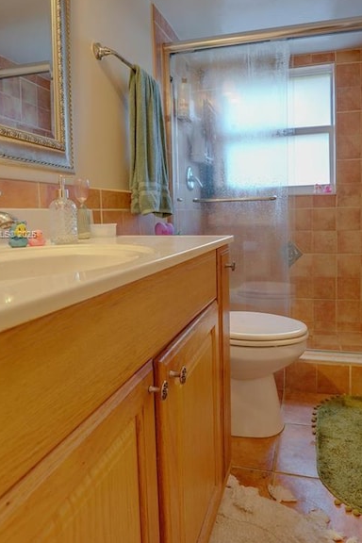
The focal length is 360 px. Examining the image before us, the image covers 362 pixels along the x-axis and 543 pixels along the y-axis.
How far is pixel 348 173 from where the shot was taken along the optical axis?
2.37 meters

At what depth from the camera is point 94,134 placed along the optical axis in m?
1.38

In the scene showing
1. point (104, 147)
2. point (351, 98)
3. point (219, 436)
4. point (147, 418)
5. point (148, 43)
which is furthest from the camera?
point (351, 98)

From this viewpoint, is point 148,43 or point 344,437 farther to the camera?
point 148,43

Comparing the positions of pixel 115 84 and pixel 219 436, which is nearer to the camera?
pixel 219 436

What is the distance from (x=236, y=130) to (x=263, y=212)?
0.52 metres

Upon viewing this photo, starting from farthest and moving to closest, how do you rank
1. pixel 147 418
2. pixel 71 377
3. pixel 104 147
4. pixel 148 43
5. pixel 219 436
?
pixel 148 43, pixel 104 147, pixel 219 436, pixel 147 418, pixel 71 377

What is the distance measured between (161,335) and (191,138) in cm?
173

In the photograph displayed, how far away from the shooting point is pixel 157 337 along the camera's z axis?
0.67 metres

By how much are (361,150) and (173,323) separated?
224 cm

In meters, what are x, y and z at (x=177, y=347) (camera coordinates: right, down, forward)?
(0.00, 0.15, 0.75)

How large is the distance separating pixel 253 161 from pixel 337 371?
48.7 inches

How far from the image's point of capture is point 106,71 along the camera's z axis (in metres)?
1.42

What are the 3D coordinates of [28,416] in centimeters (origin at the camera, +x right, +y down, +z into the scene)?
(-15, 14, 40)

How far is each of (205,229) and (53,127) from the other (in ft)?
4.04

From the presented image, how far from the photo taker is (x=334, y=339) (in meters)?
2.29

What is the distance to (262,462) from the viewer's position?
1.42 metres

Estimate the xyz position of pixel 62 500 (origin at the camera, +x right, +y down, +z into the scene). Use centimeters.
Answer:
(-13, 25, 45)

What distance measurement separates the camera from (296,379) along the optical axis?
1860mm

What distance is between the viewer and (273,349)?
1.40 m

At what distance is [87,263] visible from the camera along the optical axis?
94 centimetres

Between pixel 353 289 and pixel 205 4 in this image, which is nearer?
pixel 205 4

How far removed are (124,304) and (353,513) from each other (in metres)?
1.11
